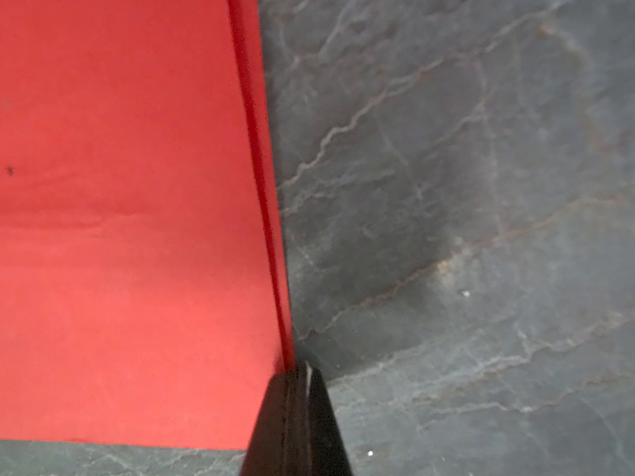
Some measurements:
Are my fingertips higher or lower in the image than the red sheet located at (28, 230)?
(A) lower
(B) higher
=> A
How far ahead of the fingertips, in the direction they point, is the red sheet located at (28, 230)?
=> 1.3 cm.
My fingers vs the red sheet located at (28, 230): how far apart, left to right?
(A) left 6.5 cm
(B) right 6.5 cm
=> A
